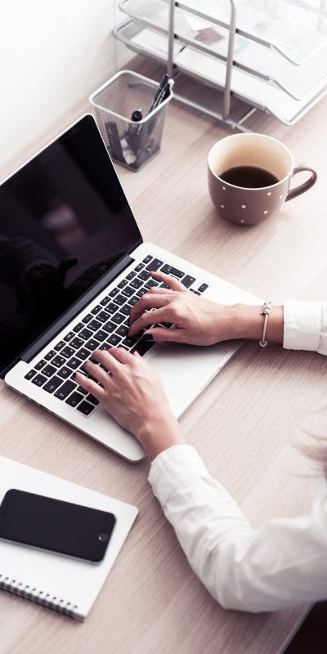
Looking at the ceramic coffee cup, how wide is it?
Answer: My estimate is 0.12 metres.
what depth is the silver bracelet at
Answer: It's roughly 1.25 metres from the lens.
